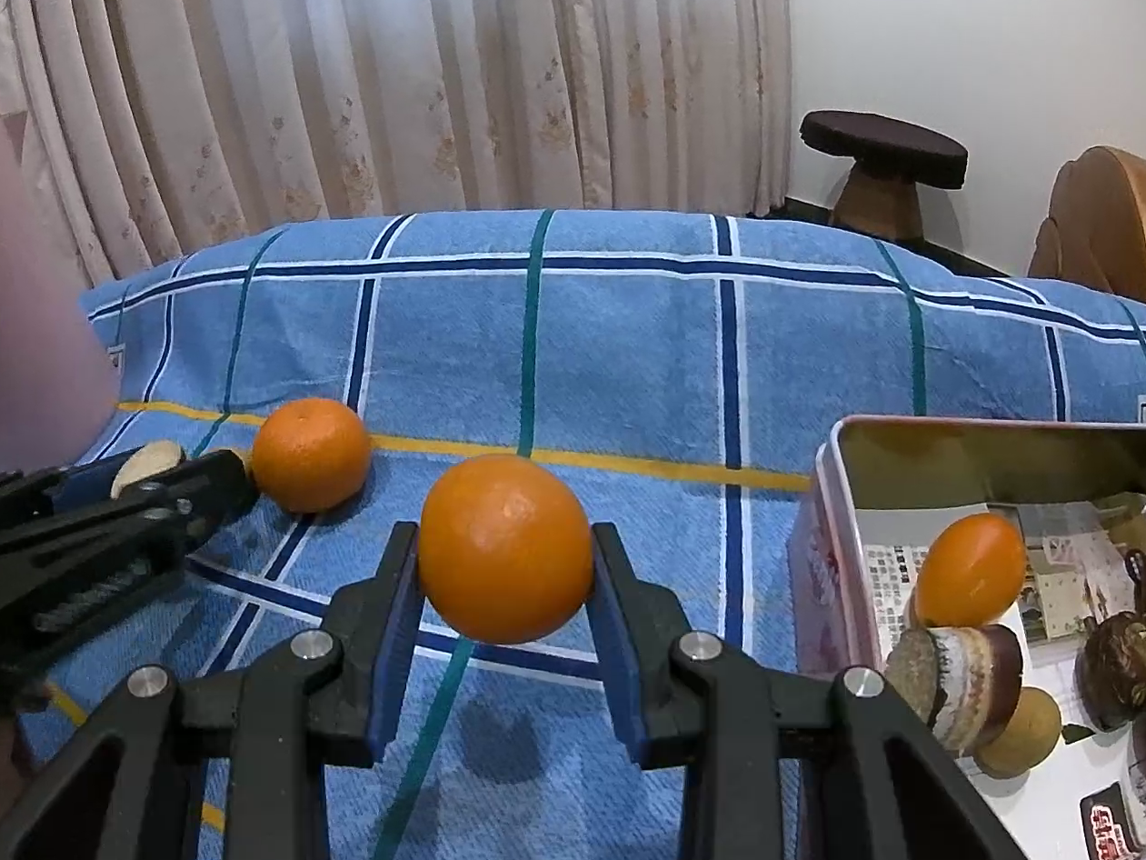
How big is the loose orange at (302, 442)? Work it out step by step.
Real size ≈ 4.4 cm
Edge pixels: (279, 407), (342, 504)
Size in the image = √((342 - 279)² + (504 - 407)²) = 116 px
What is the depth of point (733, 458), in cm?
18.9
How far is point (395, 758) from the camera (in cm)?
12.7
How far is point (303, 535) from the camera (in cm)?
19.9
